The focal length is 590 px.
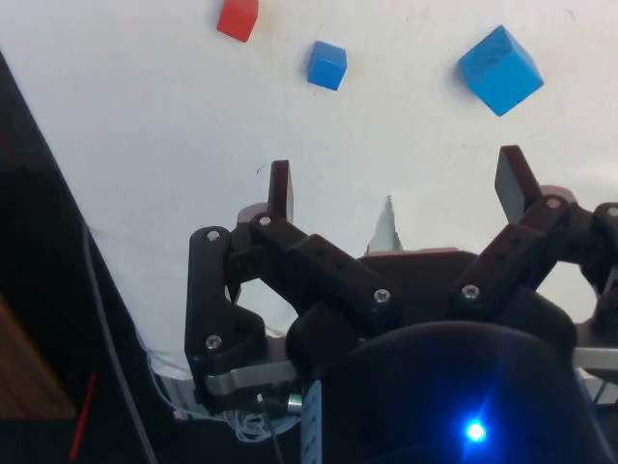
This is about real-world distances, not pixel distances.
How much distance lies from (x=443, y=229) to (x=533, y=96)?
0.196 meters

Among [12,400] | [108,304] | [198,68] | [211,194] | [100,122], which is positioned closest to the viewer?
[198,68]

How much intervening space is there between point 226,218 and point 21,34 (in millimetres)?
287

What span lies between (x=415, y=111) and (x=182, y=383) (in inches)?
24.91

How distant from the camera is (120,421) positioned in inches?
45.60

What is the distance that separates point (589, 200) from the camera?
2.275ft

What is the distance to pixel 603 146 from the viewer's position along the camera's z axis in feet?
2.094

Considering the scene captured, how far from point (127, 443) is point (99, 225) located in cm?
58.3

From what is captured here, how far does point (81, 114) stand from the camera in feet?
2.008

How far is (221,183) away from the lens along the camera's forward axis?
2.220 feet

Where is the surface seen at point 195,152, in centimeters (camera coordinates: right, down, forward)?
(-12.7, -9.9, 64.5)

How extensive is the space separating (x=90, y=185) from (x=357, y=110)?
31.9cm

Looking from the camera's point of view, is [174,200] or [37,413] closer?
[174,200]

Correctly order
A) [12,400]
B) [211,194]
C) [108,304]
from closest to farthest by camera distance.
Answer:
[211,194] < [12,400] < [108,304]

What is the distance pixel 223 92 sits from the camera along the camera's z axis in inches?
23.31

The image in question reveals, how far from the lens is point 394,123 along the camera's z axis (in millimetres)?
618

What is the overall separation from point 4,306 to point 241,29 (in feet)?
2.146

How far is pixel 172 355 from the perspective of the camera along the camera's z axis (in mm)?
927

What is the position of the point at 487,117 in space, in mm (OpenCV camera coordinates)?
(183, -130, 612)

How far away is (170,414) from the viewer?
1.127m

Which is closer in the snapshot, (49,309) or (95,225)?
(95,225)

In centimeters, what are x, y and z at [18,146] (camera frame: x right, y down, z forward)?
(-73.0, -24.0, 148.1)

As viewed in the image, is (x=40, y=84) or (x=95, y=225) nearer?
(x=40, y=84)
